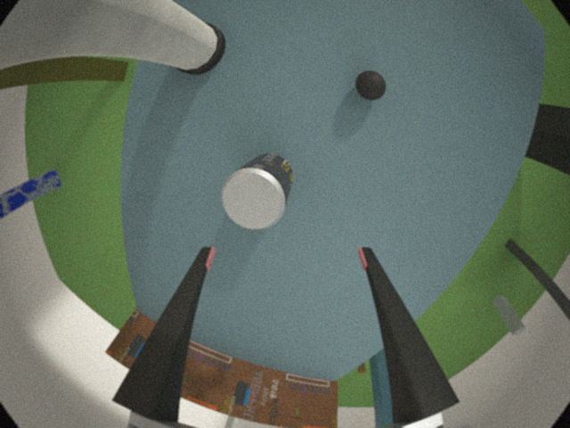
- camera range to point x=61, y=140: 131.7 centimetres
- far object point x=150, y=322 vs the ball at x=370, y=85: point x=150, y=322
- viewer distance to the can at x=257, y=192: 22.2 centimetres
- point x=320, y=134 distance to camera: 29.0 centimetres
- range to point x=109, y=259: 190.6 centimetres
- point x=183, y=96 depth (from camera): 28.5 centimetres
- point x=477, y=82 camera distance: 20.2 centimetres
